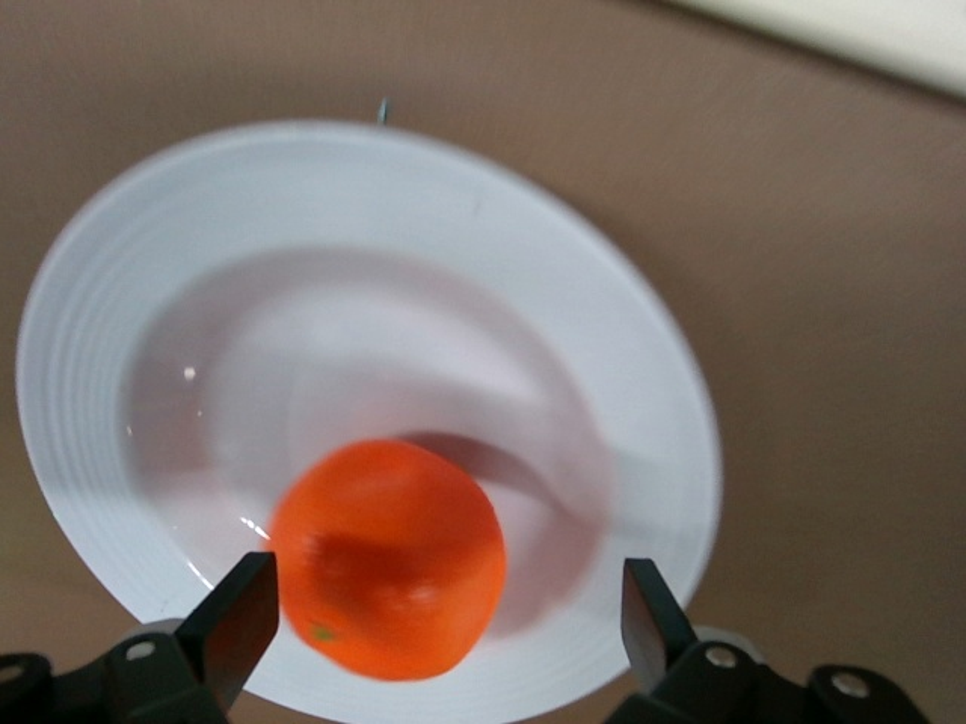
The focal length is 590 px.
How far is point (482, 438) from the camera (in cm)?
19.6
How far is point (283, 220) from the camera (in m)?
0.157
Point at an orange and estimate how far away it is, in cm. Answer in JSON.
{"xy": [388, 560], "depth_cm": 15.4}
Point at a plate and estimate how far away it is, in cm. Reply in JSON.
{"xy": [378, 255], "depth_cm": 16.4}
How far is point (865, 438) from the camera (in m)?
0.185
